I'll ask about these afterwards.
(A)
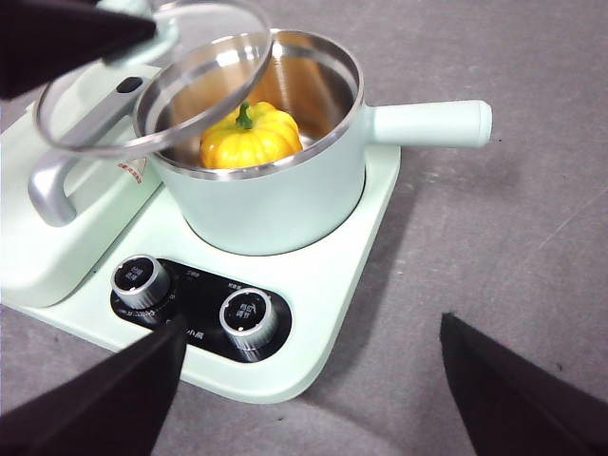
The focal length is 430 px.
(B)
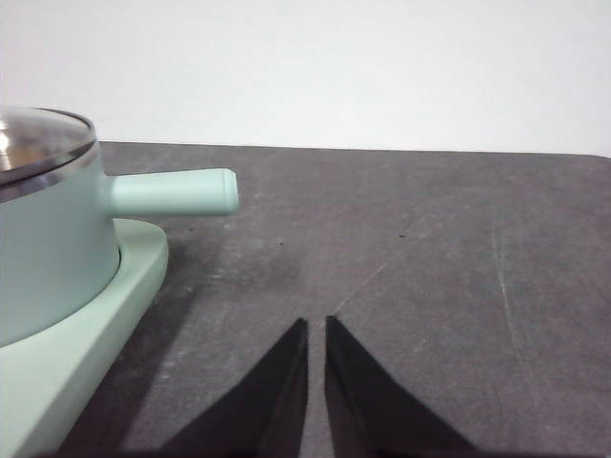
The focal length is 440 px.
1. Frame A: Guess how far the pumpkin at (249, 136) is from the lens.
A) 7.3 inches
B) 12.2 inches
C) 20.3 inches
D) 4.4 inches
B
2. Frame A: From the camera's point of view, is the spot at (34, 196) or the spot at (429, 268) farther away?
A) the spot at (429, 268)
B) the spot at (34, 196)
A
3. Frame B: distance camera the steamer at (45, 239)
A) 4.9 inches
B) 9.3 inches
B
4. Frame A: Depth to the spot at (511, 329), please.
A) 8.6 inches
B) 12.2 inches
B
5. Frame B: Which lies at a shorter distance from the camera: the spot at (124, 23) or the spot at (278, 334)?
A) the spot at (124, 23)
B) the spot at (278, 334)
B
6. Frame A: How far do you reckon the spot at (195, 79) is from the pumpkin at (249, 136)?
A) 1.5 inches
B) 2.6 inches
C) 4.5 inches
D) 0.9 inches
B
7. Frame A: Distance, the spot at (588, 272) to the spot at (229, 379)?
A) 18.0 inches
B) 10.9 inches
B
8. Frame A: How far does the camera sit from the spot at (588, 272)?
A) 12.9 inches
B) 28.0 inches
A
